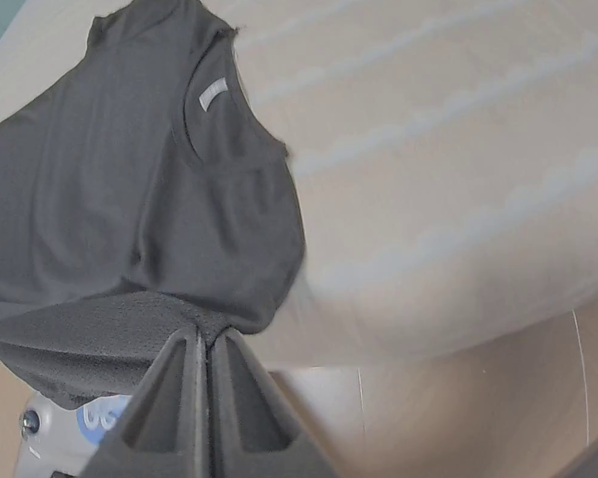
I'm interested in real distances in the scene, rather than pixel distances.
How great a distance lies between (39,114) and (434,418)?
2.668 feet

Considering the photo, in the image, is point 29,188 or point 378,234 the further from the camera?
point 29,188

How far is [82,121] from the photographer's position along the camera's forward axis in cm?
28.7

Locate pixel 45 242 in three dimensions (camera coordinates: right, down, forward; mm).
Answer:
(-236, 15, 234)

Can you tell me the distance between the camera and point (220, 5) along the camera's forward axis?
0.296 meters

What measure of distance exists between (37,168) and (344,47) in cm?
37.3

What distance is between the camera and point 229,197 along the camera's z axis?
210 mm

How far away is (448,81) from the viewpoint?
206mm

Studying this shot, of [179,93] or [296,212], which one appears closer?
[296,212]

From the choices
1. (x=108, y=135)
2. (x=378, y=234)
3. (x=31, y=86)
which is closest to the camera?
(x=378, y=234)

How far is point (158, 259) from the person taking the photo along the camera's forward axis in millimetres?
202

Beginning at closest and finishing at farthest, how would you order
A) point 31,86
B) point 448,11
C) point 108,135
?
point 448,11 → point 108,135 → point 31,86

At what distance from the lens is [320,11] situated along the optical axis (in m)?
0.256

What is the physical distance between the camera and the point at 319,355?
7.99 inches

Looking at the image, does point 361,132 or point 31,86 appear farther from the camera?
point 31,86

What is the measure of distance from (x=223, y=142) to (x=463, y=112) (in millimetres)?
173

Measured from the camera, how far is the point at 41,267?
0.733 ft

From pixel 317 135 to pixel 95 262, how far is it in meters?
0.197

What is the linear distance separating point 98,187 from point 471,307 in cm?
30.2

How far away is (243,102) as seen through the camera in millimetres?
235

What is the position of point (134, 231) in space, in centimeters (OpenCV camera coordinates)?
(-12.2, -0.2, 21.3)

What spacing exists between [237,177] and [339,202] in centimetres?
7.2

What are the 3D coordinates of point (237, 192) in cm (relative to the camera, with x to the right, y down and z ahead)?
(-4.1, -3.1, 21.1)
